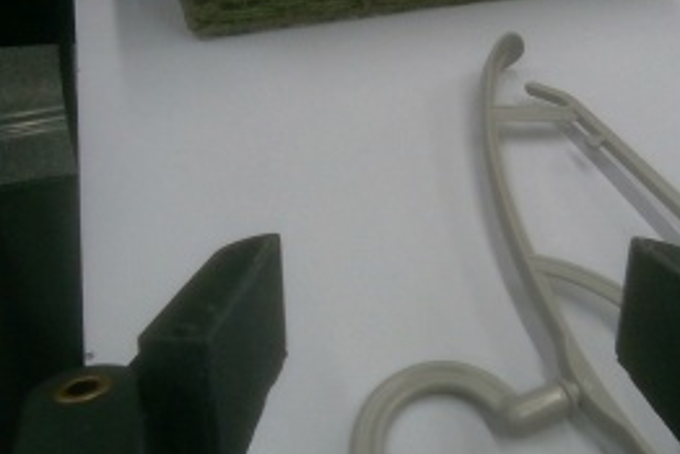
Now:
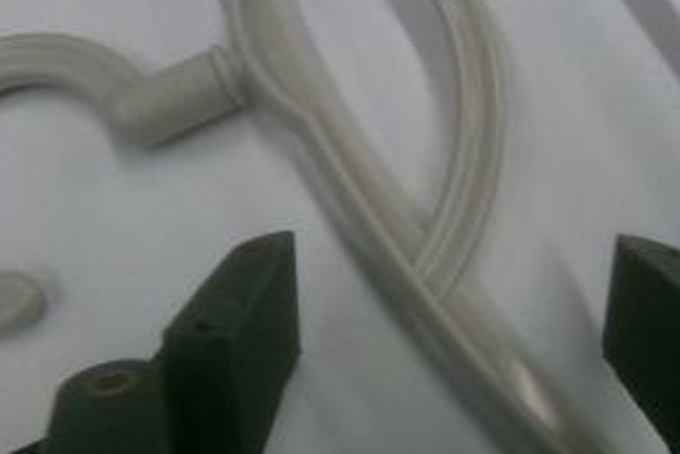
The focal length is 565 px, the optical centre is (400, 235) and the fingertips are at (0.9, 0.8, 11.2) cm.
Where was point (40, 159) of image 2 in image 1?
[450, 439]
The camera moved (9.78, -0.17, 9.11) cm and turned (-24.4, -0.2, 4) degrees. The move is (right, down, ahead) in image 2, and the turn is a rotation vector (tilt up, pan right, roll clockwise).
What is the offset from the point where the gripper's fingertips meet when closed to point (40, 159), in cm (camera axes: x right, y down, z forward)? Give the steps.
Same point in image 1: (450, 439)
Lens distortion: small
With the camera's turn undone = (450, 439) rotated by (24.4, 0.2, -4) degrees = (454, 186)
Parallax in x = 454 − 40 = 414 px
Pixels from centre = 454 − 400 = 54 px
Depth = (focal length × move right − pixels from centre × move ahead) / parallax = (565 × 9.78 − 54 × 9.11) / 414 = (5525.7 − 491.94) / 414 = 5033.76 / 414 = 12.2 cm
Right of the camera = (x − centre x) × depth / focal length = (40 − 400) × 12.2 / 565 = -7.8 cm
Down from the camera = (y − centre y) × depth / focal length = (159 − 235) × 12.2 / 565 = -1.6 cm
From the fingertips = (right, down, depth) − fingertips = (-7.8, -1.6, 12.2) − (0.9, 0.8, 11.2) = (-8.7, -2.4, 1.0) cm
Would closing now pinch that exact spot? no
